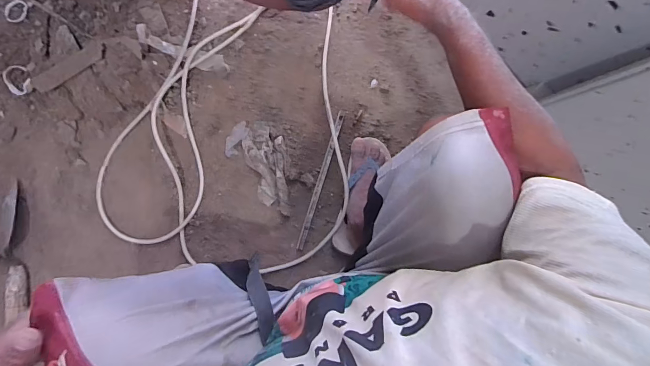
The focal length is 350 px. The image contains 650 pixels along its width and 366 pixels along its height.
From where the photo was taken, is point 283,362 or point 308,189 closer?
point 283,362

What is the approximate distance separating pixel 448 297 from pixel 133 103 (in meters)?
0.722

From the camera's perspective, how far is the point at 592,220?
270mm

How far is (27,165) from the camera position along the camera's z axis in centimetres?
72.3

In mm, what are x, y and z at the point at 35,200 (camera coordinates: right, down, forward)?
(-595, 35, 727)

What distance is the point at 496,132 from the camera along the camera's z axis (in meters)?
0.330

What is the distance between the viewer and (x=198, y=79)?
0.763 m

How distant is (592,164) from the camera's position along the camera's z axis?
0.644m

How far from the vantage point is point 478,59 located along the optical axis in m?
0.395

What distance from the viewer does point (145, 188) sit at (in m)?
0.754

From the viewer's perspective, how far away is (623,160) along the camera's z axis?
59.7 cm

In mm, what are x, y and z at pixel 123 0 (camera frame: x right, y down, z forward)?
(-420, -379, 737)

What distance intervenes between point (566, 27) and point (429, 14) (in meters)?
0.357

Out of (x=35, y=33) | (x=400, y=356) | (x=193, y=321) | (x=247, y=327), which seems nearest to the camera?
(x=400, y=356)

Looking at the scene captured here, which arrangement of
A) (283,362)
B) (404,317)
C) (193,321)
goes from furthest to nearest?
(193,321)
(283,362)
(404,317)

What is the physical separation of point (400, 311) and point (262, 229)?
0.529 metres

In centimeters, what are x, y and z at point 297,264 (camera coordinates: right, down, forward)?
(-6.1, 18.0, 78.4)

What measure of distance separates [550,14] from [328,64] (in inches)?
16.67

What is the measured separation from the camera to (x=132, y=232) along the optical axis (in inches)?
29.54

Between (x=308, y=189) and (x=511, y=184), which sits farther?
(x=308, y=189)

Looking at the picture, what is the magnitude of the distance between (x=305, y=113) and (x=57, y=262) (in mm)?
608

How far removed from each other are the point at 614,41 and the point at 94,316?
79.7cm
